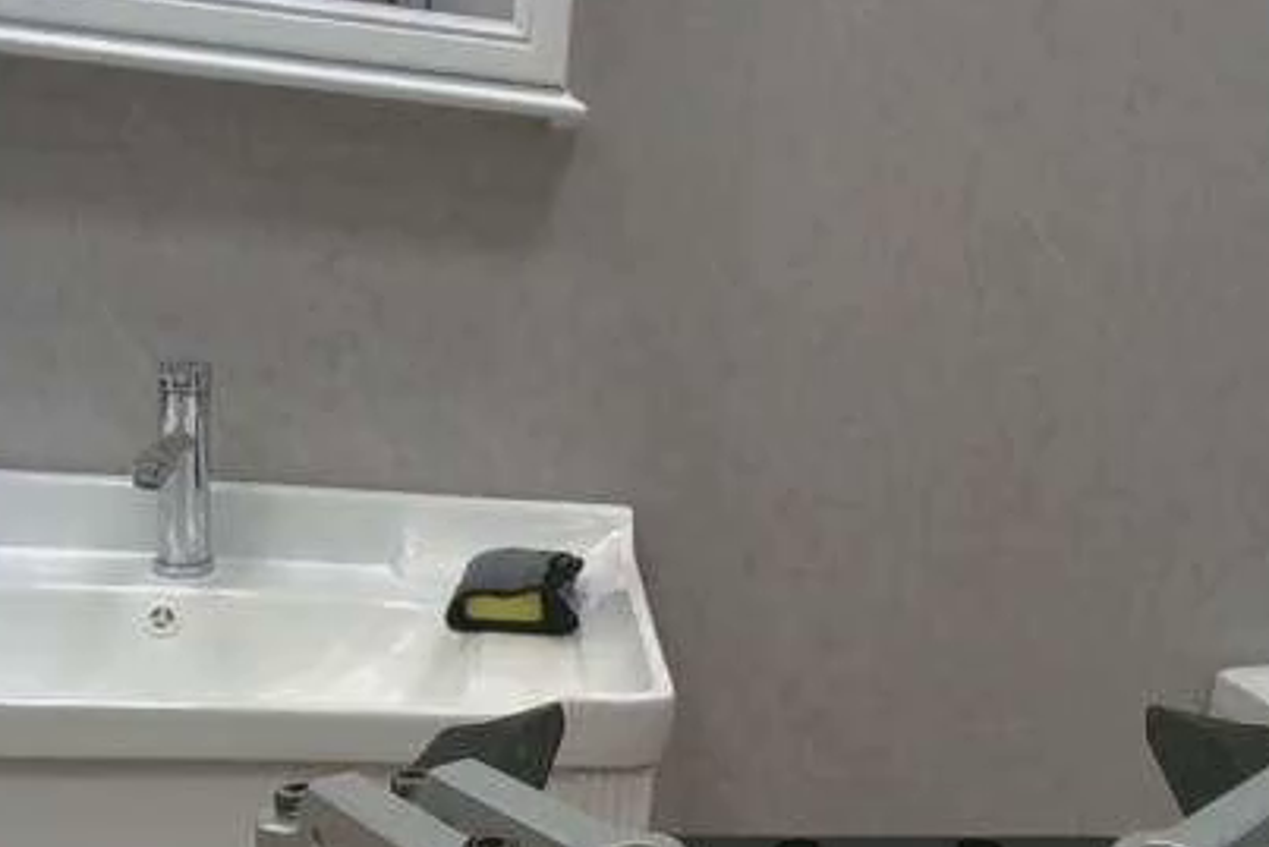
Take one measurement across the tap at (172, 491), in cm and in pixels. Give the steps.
True span ≈ 19.4 cm
Opposite edges: (170, 360), (174, 577)
Span in the image = √((174 - 170)² + (577 - 360)²) = 217 px
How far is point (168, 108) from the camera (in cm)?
109.4
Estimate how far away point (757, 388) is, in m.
1.242
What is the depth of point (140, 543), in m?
1.116
